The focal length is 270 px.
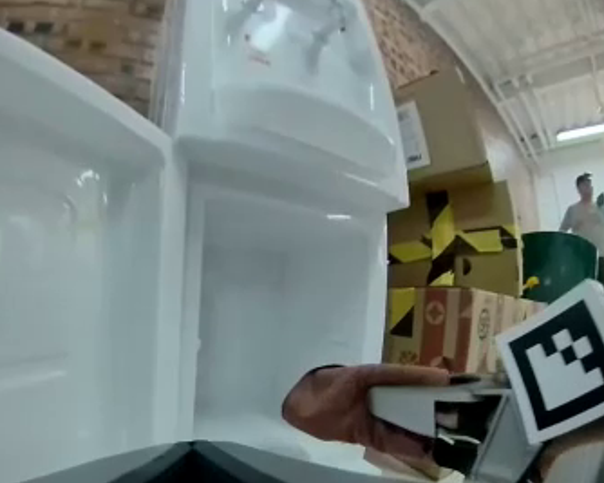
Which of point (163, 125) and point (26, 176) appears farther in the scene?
point (163, 125)

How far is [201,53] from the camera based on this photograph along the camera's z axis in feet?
0.758

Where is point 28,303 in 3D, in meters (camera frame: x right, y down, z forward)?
(-0.149, 0.028, 0.098)

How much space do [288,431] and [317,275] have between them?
253 mm

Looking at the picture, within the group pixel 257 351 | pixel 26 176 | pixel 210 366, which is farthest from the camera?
pixel 257 351

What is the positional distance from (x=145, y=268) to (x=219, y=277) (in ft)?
0.808

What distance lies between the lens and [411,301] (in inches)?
19.64

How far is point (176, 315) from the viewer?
187 mm

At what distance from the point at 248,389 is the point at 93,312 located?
1.125 feet

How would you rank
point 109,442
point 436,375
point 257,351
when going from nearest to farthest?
point 109,442 < point 436,375 < point 257,351

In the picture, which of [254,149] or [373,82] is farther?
[373,82]

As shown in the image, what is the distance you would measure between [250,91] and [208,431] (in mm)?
438

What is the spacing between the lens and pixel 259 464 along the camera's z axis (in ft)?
0.240

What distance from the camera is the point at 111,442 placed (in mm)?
131

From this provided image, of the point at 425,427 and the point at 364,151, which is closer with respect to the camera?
the point at 425,427

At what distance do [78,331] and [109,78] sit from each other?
2.132 ft

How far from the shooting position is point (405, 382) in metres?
0.215

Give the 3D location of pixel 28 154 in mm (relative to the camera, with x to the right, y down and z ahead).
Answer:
(-150, -63, 107)

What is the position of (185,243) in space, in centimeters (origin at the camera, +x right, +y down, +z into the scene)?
(-9.6, -0.1, 21.6)

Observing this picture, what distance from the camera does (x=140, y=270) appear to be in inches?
6.68

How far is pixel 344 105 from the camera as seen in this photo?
27.3 centimetres

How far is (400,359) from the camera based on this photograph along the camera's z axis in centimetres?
48.8

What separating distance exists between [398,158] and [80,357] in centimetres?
40.8
